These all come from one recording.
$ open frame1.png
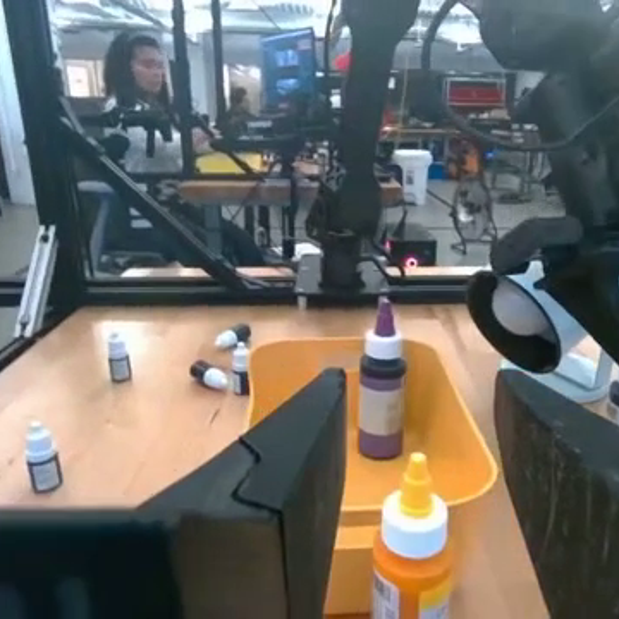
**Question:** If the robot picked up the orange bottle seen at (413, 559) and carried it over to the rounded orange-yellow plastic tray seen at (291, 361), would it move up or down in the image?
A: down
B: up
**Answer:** B

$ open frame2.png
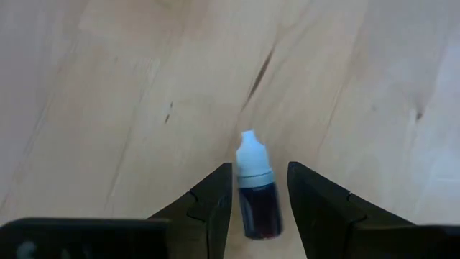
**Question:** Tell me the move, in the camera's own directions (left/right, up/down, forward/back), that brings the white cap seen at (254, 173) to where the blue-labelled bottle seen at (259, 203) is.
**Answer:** Right by 0.2 cm; down by 1.4 cm; back by 0.2 cm.

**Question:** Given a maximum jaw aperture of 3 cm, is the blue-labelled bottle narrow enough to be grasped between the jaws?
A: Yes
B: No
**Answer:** A

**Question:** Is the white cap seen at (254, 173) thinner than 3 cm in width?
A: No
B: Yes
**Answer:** B

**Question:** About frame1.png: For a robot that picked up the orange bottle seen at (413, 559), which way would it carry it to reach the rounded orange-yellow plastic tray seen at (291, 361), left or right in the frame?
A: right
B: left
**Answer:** B

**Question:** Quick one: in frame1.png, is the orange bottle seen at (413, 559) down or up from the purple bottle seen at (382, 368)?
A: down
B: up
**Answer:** A

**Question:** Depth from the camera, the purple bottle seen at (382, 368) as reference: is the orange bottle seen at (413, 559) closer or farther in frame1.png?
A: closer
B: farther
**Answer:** A

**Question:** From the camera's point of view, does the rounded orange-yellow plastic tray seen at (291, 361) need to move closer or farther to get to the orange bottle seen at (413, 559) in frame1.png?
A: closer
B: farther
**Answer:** A

